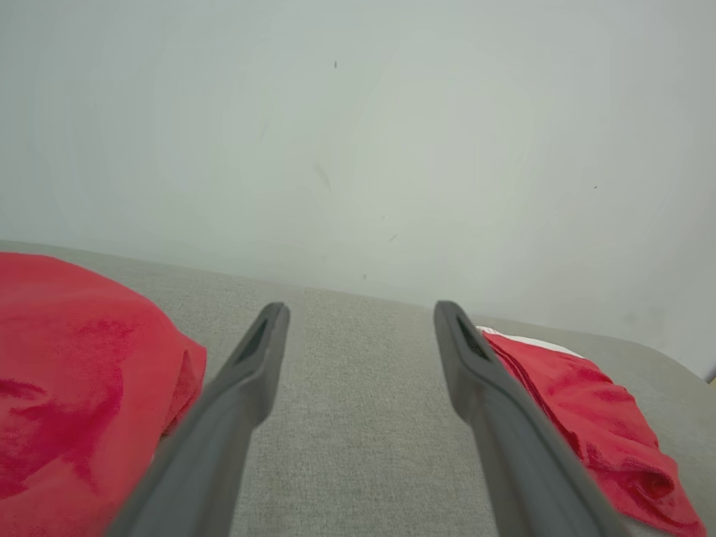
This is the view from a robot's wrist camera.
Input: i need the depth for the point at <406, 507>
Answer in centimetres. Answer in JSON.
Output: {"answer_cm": 20.9}
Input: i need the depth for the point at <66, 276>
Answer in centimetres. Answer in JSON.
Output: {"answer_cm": 21.2}
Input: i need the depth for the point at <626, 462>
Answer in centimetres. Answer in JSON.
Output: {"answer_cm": 23.4}
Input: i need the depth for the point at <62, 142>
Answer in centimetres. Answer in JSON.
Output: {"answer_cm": 51.4}
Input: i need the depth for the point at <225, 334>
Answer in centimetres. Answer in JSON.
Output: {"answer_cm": 29.8}
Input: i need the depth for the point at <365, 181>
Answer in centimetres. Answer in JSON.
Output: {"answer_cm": 64.2}
